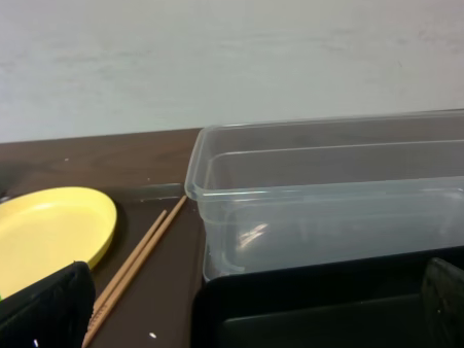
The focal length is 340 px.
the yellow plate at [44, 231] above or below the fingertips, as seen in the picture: Above
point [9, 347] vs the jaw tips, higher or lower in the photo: Lower
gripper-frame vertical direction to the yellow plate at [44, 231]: Down
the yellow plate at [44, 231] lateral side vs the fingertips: Left
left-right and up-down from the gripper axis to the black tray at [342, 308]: Right 7.2 cm / down 14.1 cm
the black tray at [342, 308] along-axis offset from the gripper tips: 12.4 cm
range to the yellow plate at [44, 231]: 38.5 cm
